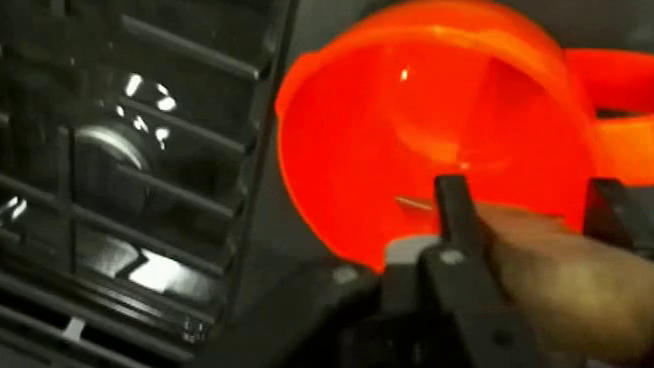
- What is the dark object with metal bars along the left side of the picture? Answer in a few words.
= A stovetop with grates
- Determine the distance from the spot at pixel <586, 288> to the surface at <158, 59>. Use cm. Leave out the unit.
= 35.4
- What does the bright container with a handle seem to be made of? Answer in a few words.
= Shiny plastic
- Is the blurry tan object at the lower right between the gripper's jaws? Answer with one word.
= Yes
